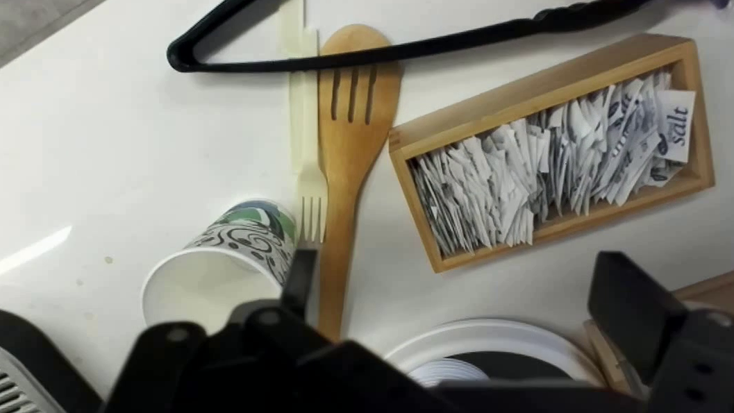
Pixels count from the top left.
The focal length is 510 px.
> Roughly how far is the spot at x=333, y=334 from the white counter near x=111, y=122 in the actual scene (inches)?
9.2
> Which is farther away in this picture, the spot at x=471, y=322 or the spot at x=362, y=379?
spot at x=471, y=322
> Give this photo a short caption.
Utensils and salt packets on a counter
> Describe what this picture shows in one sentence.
Dark gripper fingers hover over a white surface holding a patterned paper cup, a slotted wooden spatula, a pale fork, a black hanger-like object and a wooden box full of salt packets.
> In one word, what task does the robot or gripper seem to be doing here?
Tidying
> Find the distance between the white counter near x=111, y=122 and the camera. [inches]
14.6
